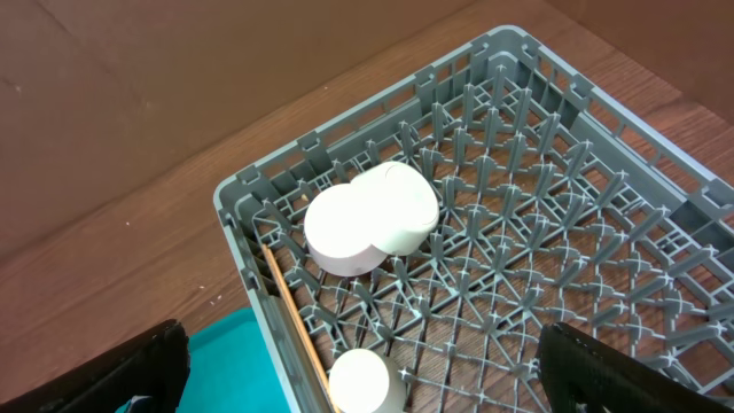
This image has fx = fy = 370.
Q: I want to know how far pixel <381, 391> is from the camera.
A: About 33.5 cm.
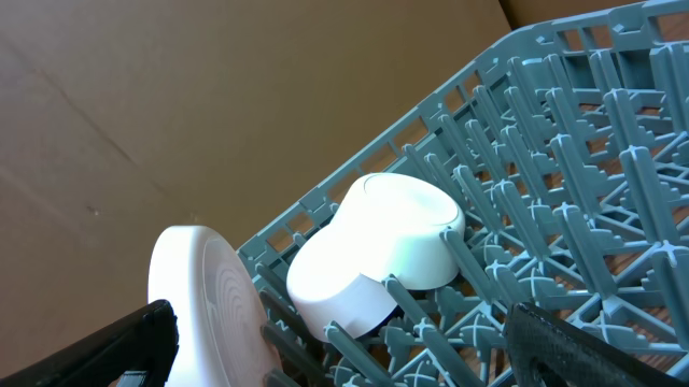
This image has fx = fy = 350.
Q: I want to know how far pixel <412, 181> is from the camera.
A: About 31.7 cm.
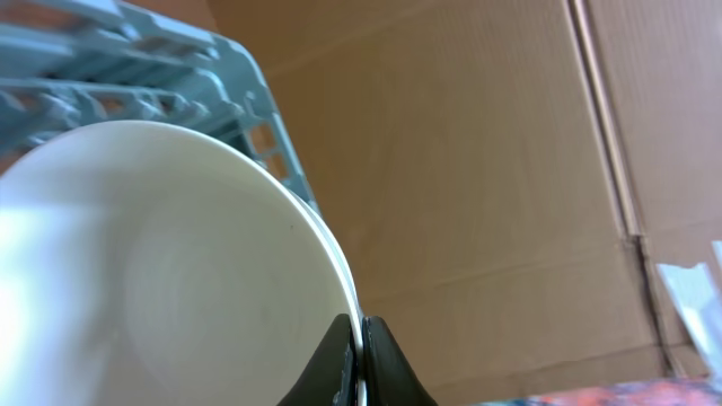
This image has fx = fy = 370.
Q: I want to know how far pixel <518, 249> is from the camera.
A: About 52.1 cm.
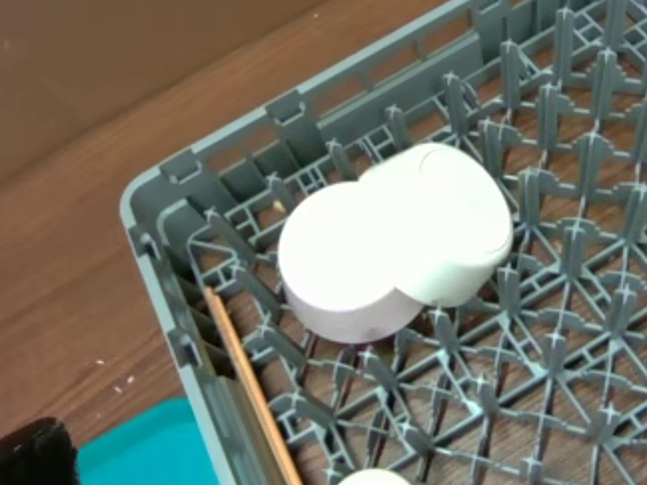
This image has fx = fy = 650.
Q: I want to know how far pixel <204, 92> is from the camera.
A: About 68.4 cm.
